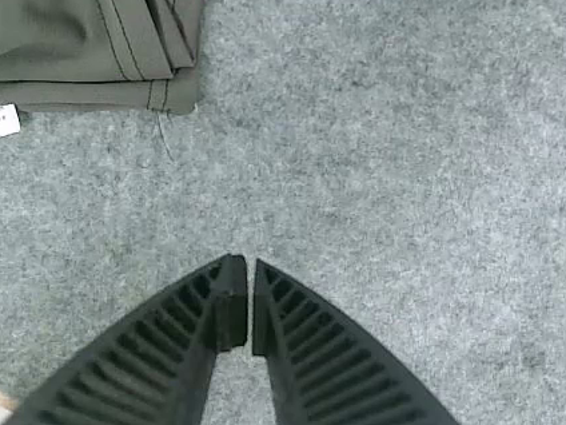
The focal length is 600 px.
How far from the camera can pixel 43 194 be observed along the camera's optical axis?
25.3 cm

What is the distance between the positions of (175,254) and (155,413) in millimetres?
182

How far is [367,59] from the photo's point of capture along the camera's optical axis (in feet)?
0.878

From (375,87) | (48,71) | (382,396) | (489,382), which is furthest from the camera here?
(489,382)

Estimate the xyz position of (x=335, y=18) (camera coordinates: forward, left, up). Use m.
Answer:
(0.261, -0.023, 0.086)

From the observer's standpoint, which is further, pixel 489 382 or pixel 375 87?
pixel 489 382

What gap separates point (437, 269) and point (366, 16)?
0.126m

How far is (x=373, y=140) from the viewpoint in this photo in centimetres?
27.6

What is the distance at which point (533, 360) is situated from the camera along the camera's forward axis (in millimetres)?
318

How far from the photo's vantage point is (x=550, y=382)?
323 millimetres

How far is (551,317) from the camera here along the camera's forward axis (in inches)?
12.39

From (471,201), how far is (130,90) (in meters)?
0.168

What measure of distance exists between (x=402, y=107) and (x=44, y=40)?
15.7cm

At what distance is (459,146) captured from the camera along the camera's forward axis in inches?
11.22

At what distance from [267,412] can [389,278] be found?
85mm

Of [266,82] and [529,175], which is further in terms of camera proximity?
[529,175]

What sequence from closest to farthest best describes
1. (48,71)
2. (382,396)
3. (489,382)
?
(382,396)
(48,71)
(489,382)

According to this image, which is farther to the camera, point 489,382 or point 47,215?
point 489,382

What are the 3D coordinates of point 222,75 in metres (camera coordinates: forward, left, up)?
(0.257, 0.026, 0.059)

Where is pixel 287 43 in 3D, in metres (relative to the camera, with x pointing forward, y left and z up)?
(0.259, -0.002, 0.074)

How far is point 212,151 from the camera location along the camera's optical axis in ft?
0.863

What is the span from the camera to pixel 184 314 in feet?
0.377

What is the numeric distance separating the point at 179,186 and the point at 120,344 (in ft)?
0.535
